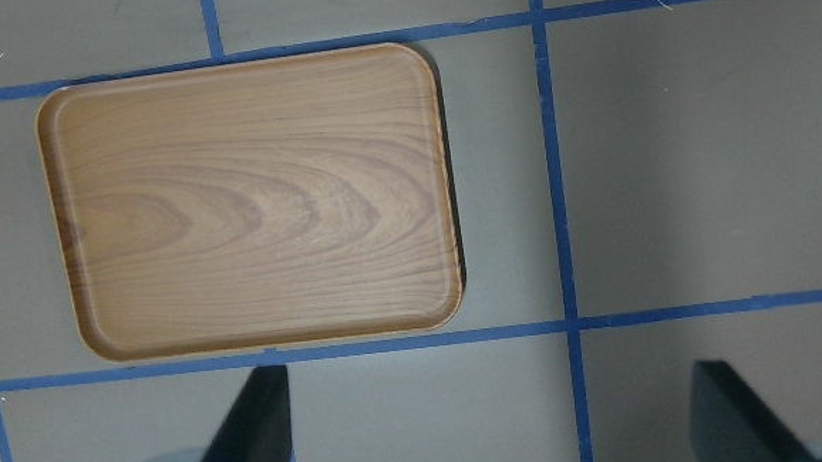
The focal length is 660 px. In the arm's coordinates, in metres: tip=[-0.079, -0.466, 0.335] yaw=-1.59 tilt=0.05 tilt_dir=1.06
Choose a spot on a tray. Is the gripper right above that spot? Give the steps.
Tray: at (258, 203)
Going straight down, the gripper lands at: (473, 176)
Error right in the picture ≈ -0.169 m
Error up in the picture ≈ -0.018 m
Picture right, in the arm's axes = (cos(yaw), sin(yaw)) = (cos(-1.59), sin(-1.59)) = (-0.019, -1.000)
Picture up, in the arm's axes = (-sin(yaw), cos(yaw)) = (1.000, -0.019)
Move = error right × picture right + error up × picture up = -0.169 × (-0.019, -1.000) + (-0.018) × (1.000, -0.019) = (-0.015, 0.169) m
Target = tip + move = (-0.079, -0.466) + (-0.015, 0.169) = (-0.094, -0.297) m
Length of the move = √((-0.015)² + 0.169²) = 0.170 m
Lined up (within 0.02 m)? 0.170 ≥ 0.02, so no
